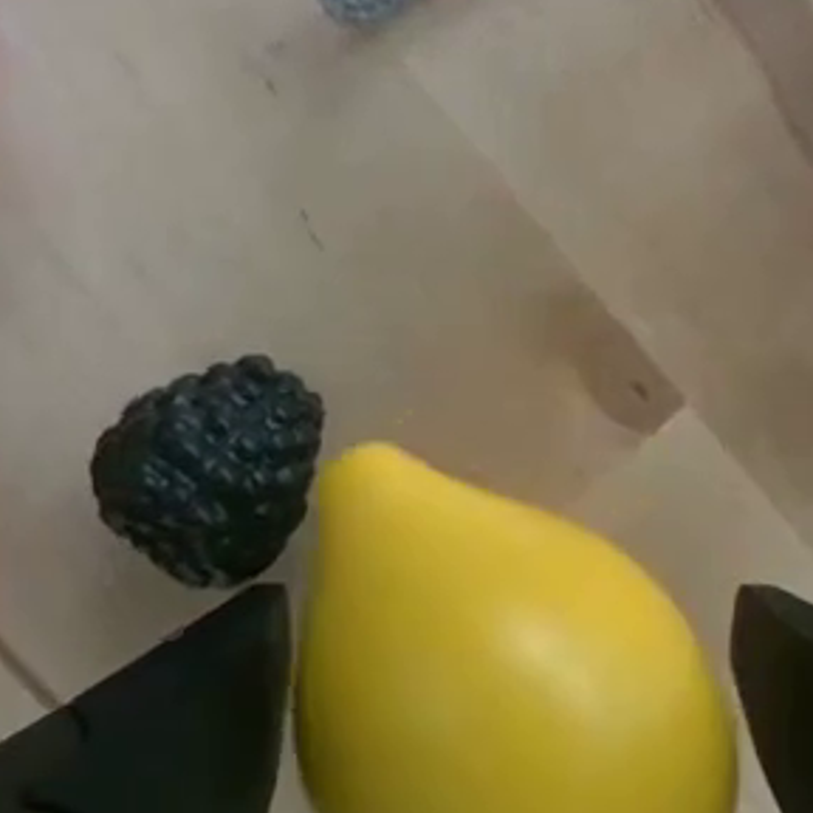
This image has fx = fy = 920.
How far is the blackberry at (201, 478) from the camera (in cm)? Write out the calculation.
Actual size: about 2.6 cm
Edges: (144, 555), (283, 370)
Size in the image = sqrt((283 - 144)^2 + (555 - 370)^2) = 231 px
Distance from the camera = focal length * actual size / size in the image = 920 * 2.6 / 231 = 10.4 cm
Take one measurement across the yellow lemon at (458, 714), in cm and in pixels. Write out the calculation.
Actual size: about 4.4 cm
Edges: (297, 694), (731, 748)
Size in the image = sqrt((731 - 297)^2 + (748 - 694)^2) = 437 px
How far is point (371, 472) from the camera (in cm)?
9.7
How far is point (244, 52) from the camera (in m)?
0.112
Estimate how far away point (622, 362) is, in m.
0.116
